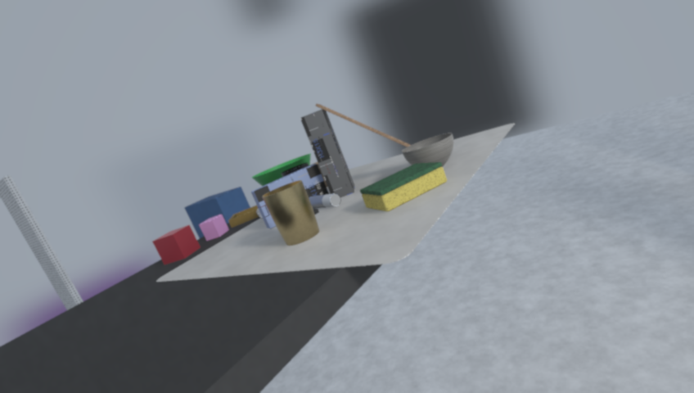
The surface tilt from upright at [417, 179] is 3 degrees.
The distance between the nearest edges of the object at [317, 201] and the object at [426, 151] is 12 cm.
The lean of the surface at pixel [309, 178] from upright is 0 degrees.
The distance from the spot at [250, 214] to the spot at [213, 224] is 8 cm.
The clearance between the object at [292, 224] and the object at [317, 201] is 8 cm.
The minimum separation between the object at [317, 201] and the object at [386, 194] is 9 cm.
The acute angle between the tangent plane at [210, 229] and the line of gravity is 0 degrees.
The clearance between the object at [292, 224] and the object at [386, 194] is 7 cm.
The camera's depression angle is 11 degrees.
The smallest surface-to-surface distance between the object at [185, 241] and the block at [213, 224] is 4 cm.
